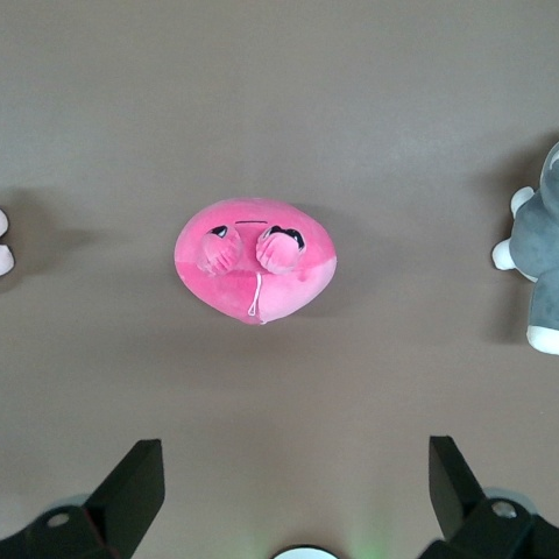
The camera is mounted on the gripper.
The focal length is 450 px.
Question: Relative to where the hand is now, is the pink toy @ (256, 257) left or right? Answer in a sentence.
Answer: The pink toy @ (256, 257) is positioned to the gripper's left.

Question: From the tips of the fingers, how far forward along the approach axis is the pink toy @ (256, 257) in mm? Answer in a sentence.
Answer: Looking down the gripper's axis, the fingertips are behind the pink toy @ (256, 257) by 295mm.

